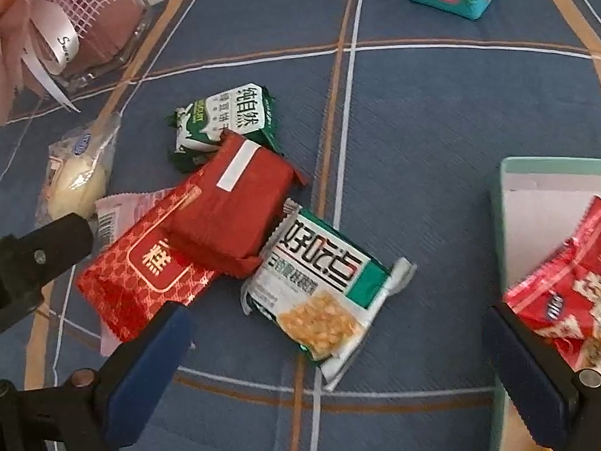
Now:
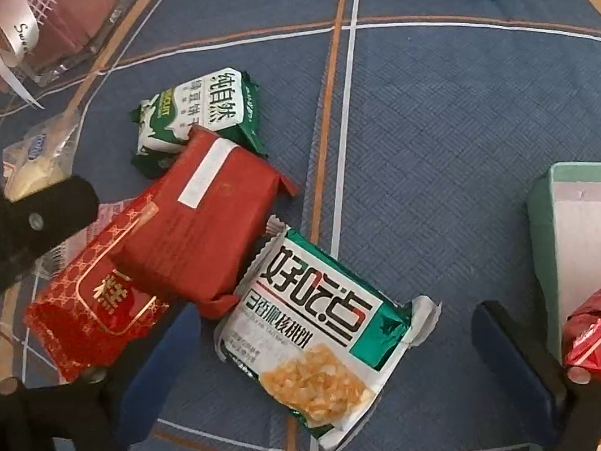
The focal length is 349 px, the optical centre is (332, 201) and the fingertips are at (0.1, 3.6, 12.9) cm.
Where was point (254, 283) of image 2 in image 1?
[275, 247]
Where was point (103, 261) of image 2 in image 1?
[152, 233]
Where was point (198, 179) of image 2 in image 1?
[232, 170]
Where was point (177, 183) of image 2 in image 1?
[215, 173]
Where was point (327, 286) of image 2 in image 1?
[329, 248]
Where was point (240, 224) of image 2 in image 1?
[263, 204]
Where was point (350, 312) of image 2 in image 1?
[346, 267]
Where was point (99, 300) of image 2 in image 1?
[147, 265]
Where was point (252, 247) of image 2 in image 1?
[273, 221]
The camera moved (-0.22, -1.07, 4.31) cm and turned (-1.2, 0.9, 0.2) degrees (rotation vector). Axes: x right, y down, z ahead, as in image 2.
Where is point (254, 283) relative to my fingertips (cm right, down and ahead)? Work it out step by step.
Match in image 1: (275, 247)
Lens distortion: small
Without the rotation = (275, 247) rotated by (1.2, -0.9, -0.2) degrees = (270, 240)
Shift in y = 240 - 283 = -43 px
Pixels from centre = 240 - 201 = 39 px
Depth = (focal length * move down - pixels from centre * move ahead) / shift = (349 * (-1.07) - 39 * 4.31) / (-43) = (-373.43 - 168.09) / (-43) = -541.52 / (-43) = 12.6 cm
Right of the camera: about -2.9 cm
Down from the camera: about 3.1 cm
Offset = (right, down, depth) - fingertips = (-2.9, 3.1, 12.6) - (0.1, 3.6, 12.9) = (-3.0, -0.5, -0.3) cm
Between the fingers? maybe
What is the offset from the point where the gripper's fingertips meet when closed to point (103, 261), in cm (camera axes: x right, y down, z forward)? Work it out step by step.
Match in image 1: (152, 233)
Lens distortion: too large to triangulate
Depth by eye: about 12.2 cm
Right of the camera: about -9.6 cm
Down from the camera: about 2.5 cm
Offset = (right, down, depth) - fingertips = (-9.6, 2.5, 12.2) - (0.1, 3.6, 12.9) = (-9.7, -1.1, -0.7) cm
Between the fingers? no
